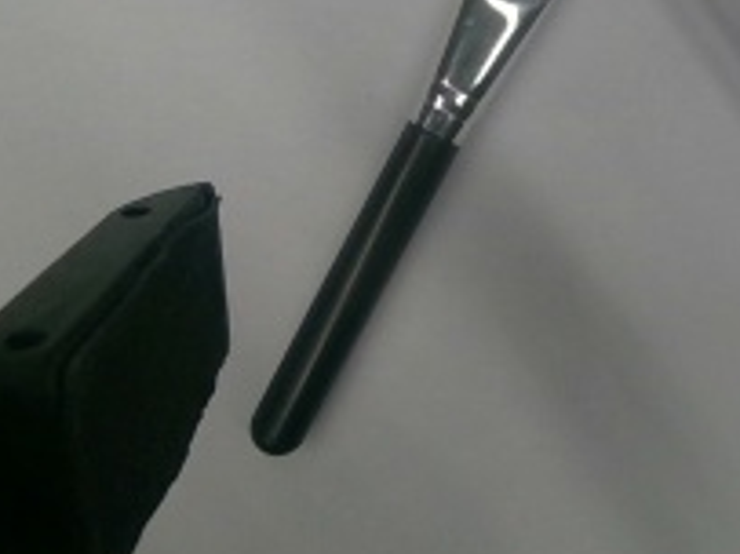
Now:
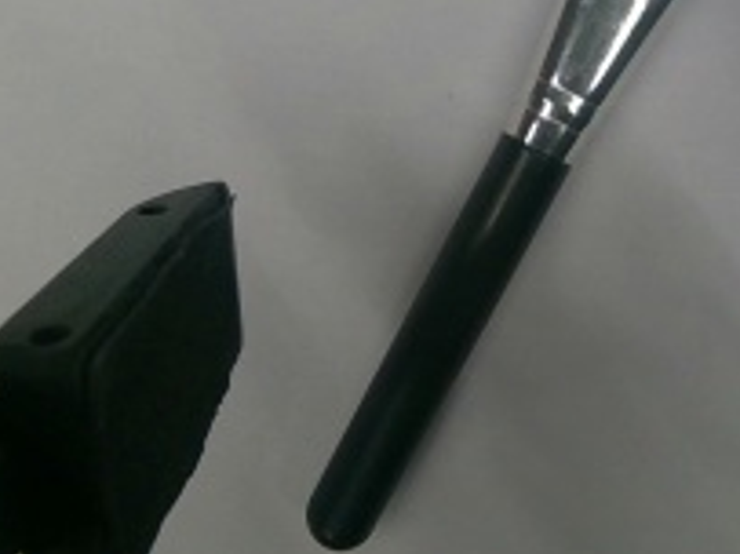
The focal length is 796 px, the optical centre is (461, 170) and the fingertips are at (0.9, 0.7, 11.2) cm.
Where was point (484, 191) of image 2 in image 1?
[393, 167]
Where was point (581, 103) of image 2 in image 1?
[465, 98]
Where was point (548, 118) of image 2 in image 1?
[440, 109]
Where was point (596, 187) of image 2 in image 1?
[480, 166]
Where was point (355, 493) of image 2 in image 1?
[291, 403]
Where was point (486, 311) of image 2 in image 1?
[391, 267]
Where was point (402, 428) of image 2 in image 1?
[328, 351]
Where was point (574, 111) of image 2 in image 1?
[460, 104]
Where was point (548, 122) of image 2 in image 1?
[440, 111]
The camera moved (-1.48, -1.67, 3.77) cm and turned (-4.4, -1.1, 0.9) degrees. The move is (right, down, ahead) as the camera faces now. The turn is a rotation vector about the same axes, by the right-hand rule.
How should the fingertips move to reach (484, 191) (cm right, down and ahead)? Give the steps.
In image 1: (393, 167)
Lens distortion: small
Without the rotation = (393, 167) rotated by (4.4, 1.1, -0.9) degrees = (408, 107)
Disparity in y = 107 − 191 = -84 px
Pixels from centre = 107 − 170 = -63 px
Depth = (focal length × move down − pixels from centre × move ahead) / disparity = (796 × (-1.67) − (-63) × 3.77) / (-84) = (-1329.32 − (-237.51)) / (-84) = -1091.81 / (-84) = 13.0 cm
Right of the camera = (x − centre x) × depth / focal length = (484 − 461) × 13.0 / 796 = 0.4 cm
Down from the camera = (y − centre y) × depth / focal length = (191 − 170) × 13.0 / 796 = 0.3 cm
Offset = (right, down, depth) − fingertips = (0.4, 0.3, 13.0) − (0.9, 0.7, 11.2) = (-0.5, -0.4, 1.8) cm
Between the fingers? no
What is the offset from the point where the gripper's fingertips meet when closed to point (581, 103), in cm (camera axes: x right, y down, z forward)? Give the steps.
In image 1: (465, 98)
Lens distortion: small
Without the rotation = (465, 98) rotated by (4.4, 1.1, -0.9) degrees = (479, 36)
Disparity in x = 479 − 581 = -102 px
Pixels from centre = 479 − 461 = 18 px
Depth = (focal length × move right − pixels from centre × move ahead) / disparity = (796 × (-1.48) − 18 × 3.77) / (-102) = (-1178.08 − 67.86) / (-102) = -1245.94 / (-102) = 12.2 cm
Right of the camera = (x − centre x) × depth / focal length = (581 − 461) × 12.2 / 796 = 1.8 cm
Down from the camera = (y − centre y) × depth / focal length = (103 − 170) × 12.2 / 796 = -1.0 cm
Offset = (right, down, depth) − fingertips = (1.8, -1.0, 12.2) − (0.9, 0.7, 11.2) = (0.9, -1.7, 1.0) cm
Between the fingers? no
